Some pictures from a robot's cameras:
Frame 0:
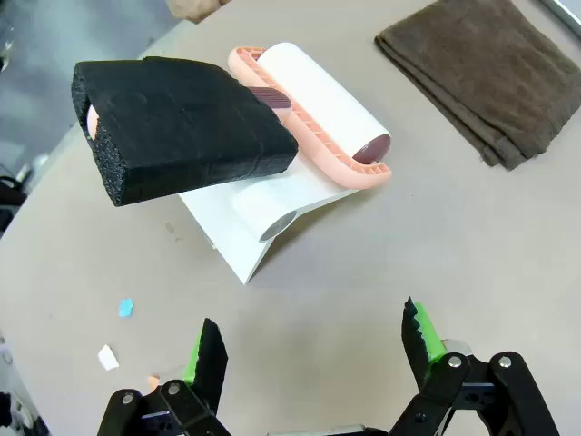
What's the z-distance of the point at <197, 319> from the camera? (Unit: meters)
0.250
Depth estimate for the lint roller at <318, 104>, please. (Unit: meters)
0.185
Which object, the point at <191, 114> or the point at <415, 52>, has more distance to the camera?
point at <415, 52>
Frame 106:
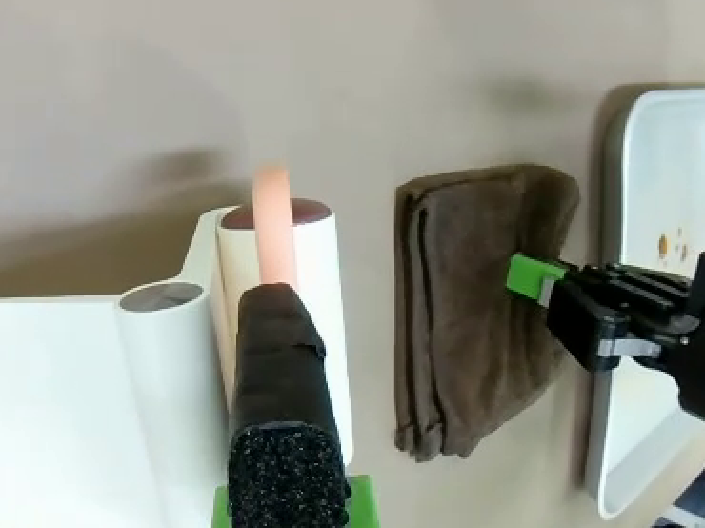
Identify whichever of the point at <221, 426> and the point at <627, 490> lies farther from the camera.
point at <627, 490>
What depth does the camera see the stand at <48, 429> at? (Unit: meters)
0.204
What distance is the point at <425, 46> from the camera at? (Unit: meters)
0.346
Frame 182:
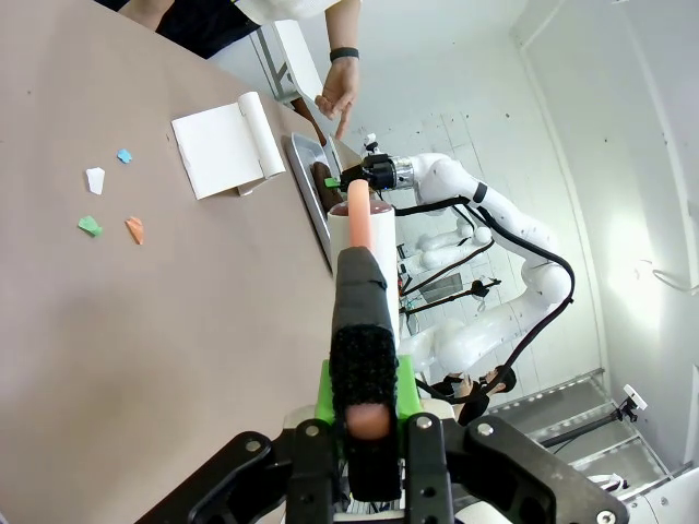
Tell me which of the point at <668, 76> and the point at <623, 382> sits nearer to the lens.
point at <668, 76>
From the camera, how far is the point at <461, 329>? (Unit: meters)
1.099
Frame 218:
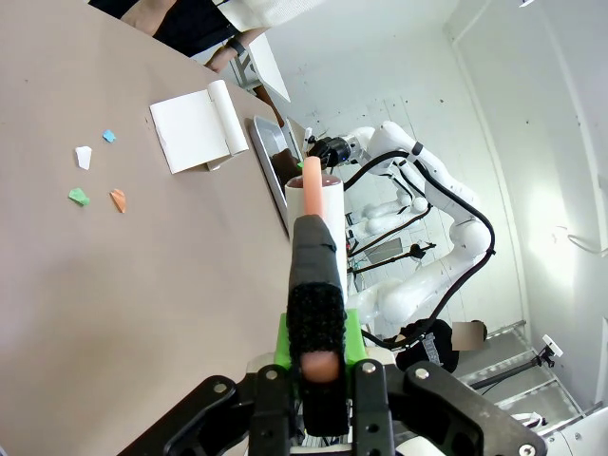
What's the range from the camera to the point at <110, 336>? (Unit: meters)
0.251
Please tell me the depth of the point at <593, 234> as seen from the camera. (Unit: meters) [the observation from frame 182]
3.283
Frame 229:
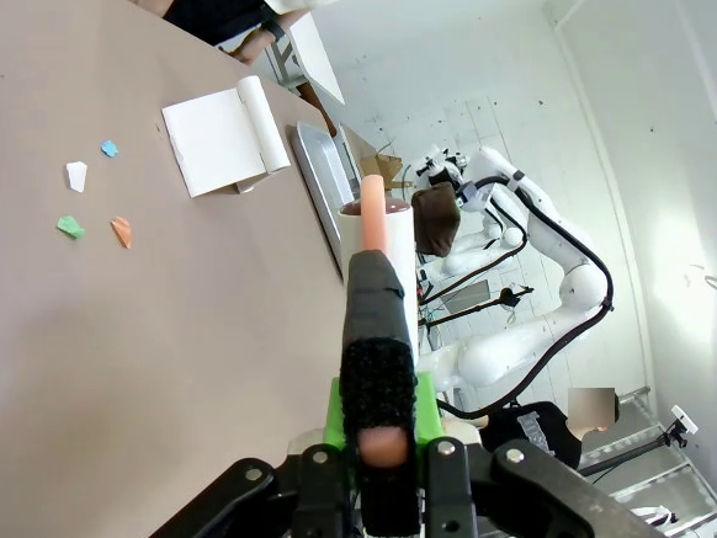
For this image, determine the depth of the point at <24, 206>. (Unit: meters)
0.225
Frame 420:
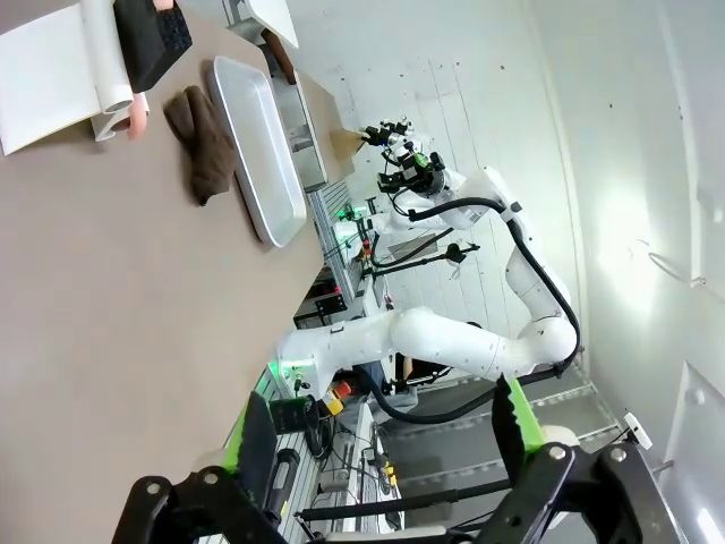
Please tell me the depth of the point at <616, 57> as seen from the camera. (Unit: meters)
1.995
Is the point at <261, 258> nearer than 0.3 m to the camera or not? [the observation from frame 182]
No
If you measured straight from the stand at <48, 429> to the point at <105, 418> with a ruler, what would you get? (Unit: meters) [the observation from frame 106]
0.026
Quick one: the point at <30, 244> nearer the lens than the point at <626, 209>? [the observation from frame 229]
Yes
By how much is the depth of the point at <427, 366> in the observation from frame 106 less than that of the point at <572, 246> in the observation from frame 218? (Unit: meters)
1.981
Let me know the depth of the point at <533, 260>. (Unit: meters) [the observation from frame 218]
3.221
